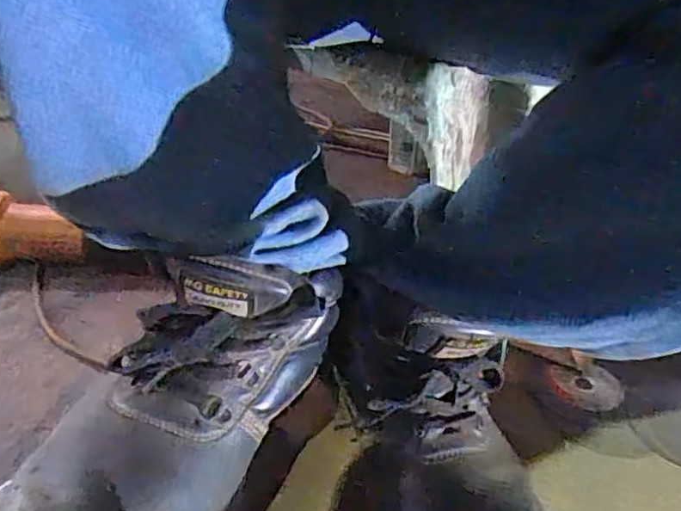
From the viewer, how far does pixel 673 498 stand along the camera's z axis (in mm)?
450

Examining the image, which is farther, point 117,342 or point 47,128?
point 117,342

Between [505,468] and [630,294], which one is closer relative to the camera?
[630,294]

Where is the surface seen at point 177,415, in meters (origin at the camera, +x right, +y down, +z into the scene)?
(-0.086, 0.085, 0.326)

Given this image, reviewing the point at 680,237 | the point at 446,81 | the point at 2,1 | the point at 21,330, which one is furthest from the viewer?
the point at 21,330

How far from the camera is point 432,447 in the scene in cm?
38.9

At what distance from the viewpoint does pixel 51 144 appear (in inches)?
8.72

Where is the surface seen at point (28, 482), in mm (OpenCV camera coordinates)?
(-144, 105, 284)

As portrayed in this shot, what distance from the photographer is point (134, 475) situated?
0.295 meters

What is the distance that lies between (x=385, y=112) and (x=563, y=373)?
0.985 feet

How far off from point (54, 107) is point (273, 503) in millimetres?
319

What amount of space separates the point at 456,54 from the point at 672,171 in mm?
183

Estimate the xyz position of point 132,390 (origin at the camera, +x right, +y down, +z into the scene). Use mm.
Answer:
(-117, 76, 345)

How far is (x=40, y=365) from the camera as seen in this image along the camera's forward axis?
0.532 metres

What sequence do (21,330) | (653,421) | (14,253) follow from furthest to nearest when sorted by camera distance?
(14,253), (21,330), (653,421)

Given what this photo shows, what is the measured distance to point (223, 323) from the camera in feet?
1.119

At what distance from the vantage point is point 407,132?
0.468 meters

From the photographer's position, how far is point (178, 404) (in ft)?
1.080

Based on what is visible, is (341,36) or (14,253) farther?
(14,253)

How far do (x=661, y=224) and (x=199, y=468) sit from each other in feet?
0.836

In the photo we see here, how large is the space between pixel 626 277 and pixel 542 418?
291 millimetres

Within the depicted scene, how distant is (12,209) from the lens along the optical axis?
645 mm

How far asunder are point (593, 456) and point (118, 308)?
447 mm
